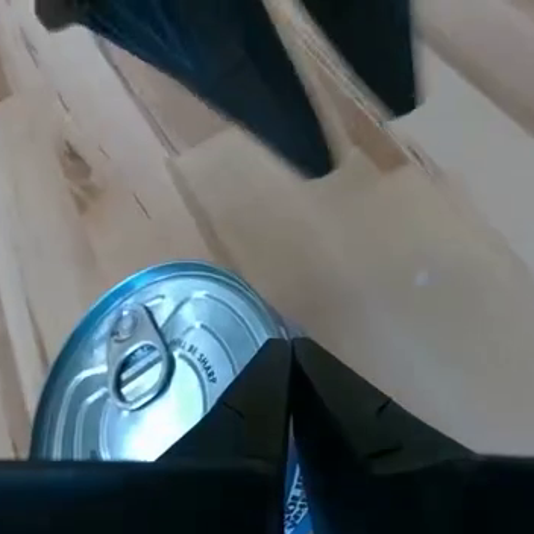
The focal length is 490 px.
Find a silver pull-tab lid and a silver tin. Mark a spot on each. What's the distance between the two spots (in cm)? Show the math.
Silver pull-tab lid: pixel (138, 351), depth ~ 14.0 cm
Silver tin: pixel (169, 336), depth ~ 14.0 cm
Offset in the image plane ~ 1.0 cm
Depth offset = 14.0 - 14.0 = 0.0 cm
Straight-line distance = sqrt(offset in the image plane**2 + depth offset**2) = sqrt(1.0**2 + 0.0**2) = 1.0 cm
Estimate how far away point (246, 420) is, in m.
0.068
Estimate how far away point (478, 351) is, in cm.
15.7
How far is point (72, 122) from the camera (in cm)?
25.1
